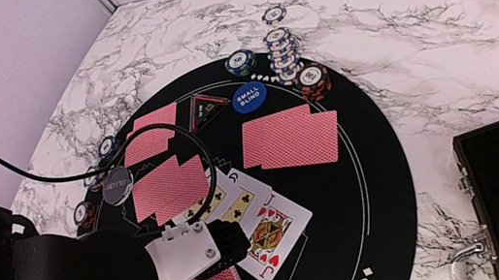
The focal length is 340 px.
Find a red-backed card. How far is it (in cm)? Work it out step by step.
Pixel: (303, 140)
Endpoints: (262, 144), (337, 136)
Size in the image = √((337 - 262)² + (144 - 136)²) = 75 px
Physical size ≈ 8.8 cm
Distance = focal length · physical size / size in the image = 340 · 8.8 / 75 = 39.9 cm
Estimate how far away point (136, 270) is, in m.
0.158
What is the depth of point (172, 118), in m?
0.472
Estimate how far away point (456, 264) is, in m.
0.252
